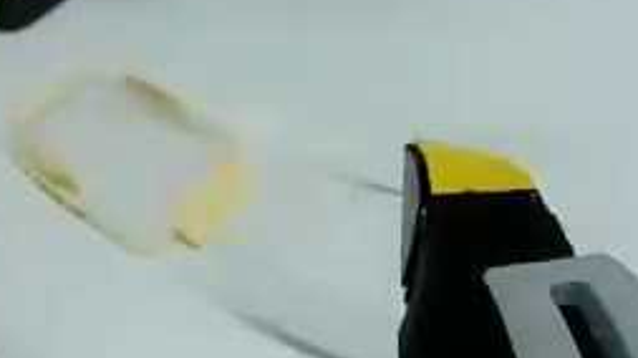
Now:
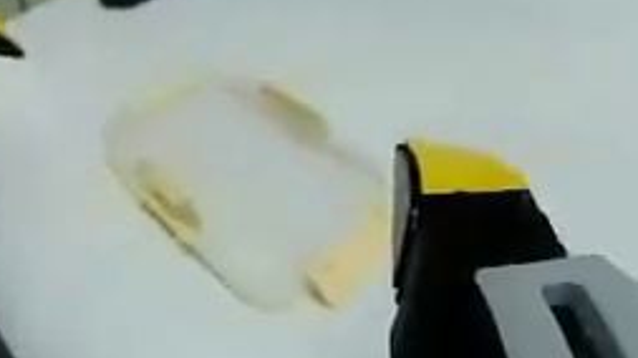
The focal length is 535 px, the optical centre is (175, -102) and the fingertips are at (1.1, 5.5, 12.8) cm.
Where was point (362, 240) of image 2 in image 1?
[223, 195]
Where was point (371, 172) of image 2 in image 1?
[229, 143]
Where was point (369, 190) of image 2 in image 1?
[226, 155]
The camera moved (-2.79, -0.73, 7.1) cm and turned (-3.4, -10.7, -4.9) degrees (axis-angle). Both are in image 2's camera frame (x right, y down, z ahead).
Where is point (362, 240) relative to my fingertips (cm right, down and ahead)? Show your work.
Match in image 1: (223, 195)
Lens distortion: too large to triangulate
Depth ≈ 22.3 cm
Right of the camera ≈ 9.7 cm
Down from the camera ≈ 17.7 cm
Offset = (right, down, depth) - fingertips = (9.7, 17.7, 22.3) - (1.1, 5.5, 12.8) = (8.6, 12.2, 9.5) cm
Would the fingertips close on that exact spot? no
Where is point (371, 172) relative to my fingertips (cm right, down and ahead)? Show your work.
Match in image 1: (229, 143)
Lens distortion: too large to triangulate
Depth ≈ 26.7 cm
Right of the camera ≈ 11.4 cm
Down from the camera ≈ 16.0 cm
Offset = (right, down, depth) - fingertips = (11.4, 16.0, 26.7) - (1.1, 5.5, 12.8) = (10.3, 10.5, 13.9) cm
Would the fingertips close on that exact spot? no
